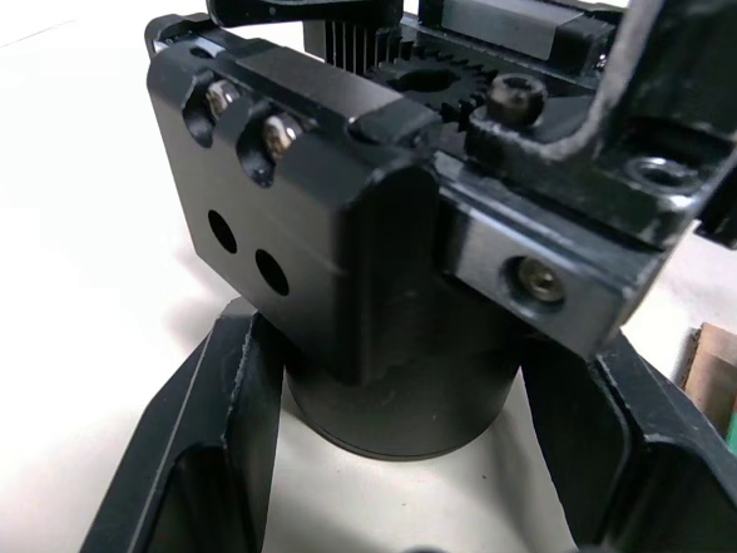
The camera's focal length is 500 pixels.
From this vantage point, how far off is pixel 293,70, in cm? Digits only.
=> 6.0
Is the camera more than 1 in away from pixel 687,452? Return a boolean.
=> True
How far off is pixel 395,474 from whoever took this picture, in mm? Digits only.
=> 92
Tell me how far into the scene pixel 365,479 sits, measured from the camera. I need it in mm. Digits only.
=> 92
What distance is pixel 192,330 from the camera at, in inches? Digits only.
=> 4.4
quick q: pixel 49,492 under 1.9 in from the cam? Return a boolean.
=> False
